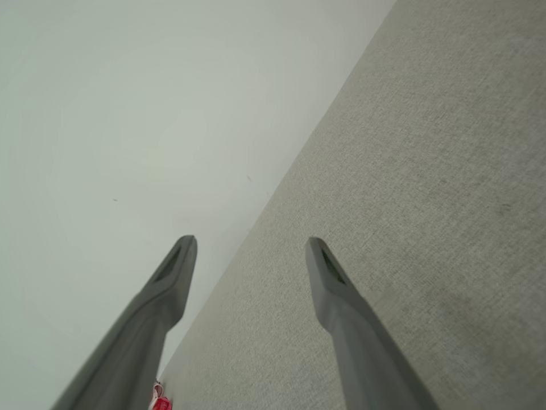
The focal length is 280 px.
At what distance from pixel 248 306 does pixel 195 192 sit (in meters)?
0.36

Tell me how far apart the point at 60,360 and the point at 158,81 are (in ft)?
2.77

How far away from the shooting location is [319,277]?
0.290 feet

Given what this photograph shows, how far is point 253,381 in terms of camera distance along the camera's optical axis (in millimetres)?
239

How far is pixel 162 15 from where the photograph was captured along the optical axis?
45.3cm

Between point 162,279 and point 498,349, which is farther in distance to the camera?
point 498,349

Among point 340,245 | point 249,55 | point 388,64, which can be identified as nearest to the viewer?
point 340,245

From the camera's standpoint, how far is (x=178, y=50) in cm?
48.0

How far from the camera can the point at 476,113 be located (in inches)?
6.73

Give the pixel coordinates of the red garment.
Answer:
[160,403]

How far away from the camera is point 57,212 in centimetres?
56.8

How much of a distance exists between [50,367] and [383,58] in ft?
3.64

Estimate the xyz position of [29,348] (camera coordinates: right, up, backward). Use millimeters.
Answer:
(-689, -407, -723)

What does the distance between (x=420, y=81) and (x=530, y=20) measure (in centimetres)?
7.2

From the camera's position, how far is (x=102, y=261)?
64.1 centimetres

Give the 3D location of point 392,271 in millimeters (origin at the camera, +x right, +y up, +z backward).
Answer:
(71, -40, -173)

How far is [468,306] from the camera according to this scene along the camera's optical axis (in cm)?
13.4

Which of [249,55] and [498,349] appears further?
[249,55]
